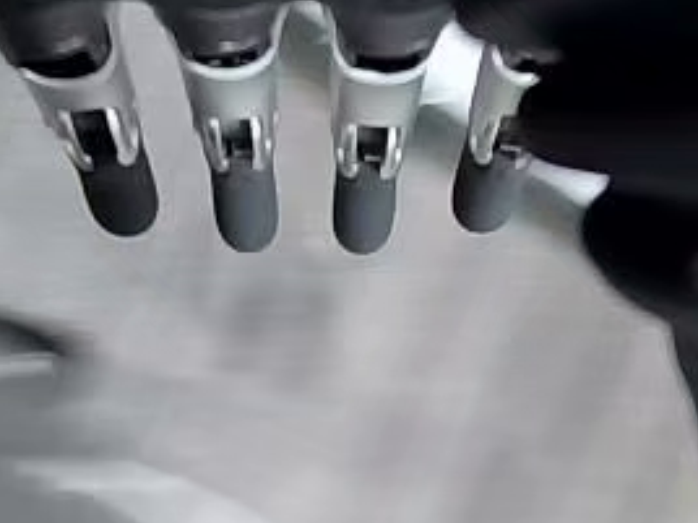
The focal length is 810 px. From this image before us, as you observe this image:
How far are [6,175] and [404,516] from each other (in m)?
0.419

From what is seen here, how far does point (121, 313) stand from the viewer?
566 mm

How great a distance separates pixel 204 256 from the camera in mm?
593

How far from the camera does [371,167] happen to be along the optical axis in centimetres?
17.7

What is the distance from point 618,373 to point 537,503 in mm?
157

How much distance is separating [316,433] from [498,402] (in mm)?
189

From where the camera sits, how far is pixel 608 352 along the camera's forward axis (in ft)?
2.649

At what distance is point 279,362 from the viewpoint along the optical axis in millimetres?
625

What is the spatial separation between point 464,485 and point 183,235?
34.9 centimetres

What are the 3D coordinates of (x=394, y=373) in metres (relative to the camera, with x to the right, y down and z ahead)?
(0.037, 0.094, 0.677)

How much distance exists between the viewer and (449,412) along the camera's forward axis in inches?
27.95

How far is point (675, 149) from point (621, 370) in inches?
31.96

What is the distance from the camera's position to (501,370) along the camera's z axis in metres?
0.738

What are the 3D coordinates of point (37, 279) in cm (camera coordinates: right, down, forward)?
(-20.4, 1.4, 54.1)

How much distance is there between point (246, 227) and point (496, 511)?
0.628 m

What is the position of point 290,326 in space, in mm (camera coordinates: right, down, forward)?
(-46, 51, 628)

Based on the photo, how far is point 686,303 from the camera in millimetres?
64

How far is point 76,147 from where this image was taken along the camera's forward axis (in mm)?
160
